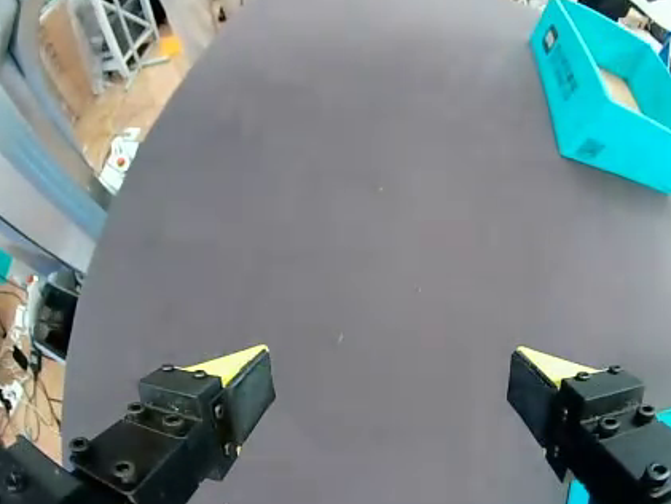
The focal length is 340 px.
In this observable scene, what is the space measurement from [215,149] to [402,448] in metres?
0.43

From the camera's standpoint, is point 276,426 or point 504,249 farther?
point 504,249

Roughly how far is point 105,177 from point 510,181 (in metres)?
1.09

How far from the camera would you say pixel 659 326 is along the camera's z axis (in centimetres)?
32.0

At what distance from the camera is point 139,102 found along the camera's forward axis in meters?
1.48

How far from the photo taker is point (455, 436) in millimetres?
298

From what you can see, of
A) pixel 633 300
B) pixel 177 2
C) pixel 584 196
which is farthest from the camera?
pixel 177 2

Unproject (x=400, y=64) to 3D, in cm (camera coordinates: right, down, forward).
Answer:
(10.0, -31.4, 49.3)

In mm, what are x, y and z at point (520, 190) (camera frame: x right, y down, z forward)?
(251, -83, 403)

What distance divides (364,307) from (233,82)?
0.41m

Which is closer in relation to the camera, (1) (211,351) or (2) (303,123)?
(1) (211,351)

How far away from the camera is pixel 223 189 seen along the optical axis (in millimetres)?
405

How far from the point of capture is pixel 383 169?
41.3 centimetres

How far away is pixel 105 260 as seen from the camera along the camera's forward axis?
371 mm

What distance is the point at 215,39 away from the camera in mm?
529

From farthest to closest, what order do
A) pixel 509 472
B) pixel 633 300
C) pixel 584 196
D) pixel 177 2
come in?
pixel 177 2
pixel 584 196
pixel 633 300
pixel 509 472

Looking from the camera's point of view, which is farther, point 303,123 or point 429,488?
point 303,123

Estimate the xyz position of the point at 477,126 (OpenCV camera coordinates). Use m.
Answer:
(0.208, -0.188, 0.443)

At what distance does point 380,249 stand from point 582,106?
375 millimetres

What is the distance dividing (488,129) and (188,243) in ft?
1.46

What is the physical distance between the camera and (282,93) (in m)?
0.47

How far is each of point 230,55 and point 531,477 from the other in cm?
77.1

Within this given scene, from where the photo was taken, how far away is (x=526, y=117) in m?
0.46
